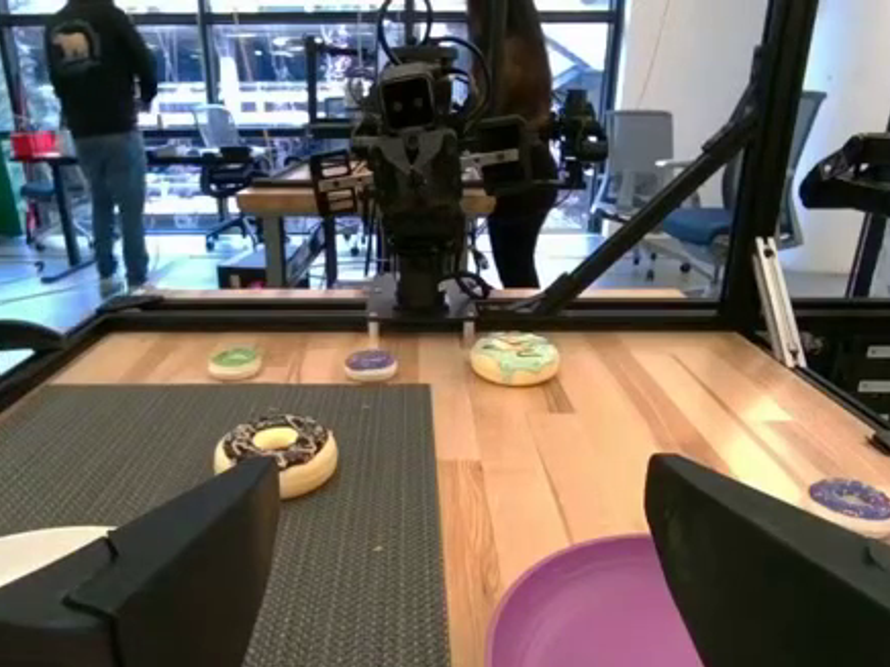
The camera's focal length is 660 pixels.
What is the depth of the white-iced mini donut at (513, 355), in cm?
60.0
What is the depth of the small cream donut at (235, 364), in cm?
64.7
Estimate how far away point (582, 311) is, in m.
0.77
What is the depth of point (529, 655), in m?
0.29
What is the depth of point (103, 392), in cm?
59.3
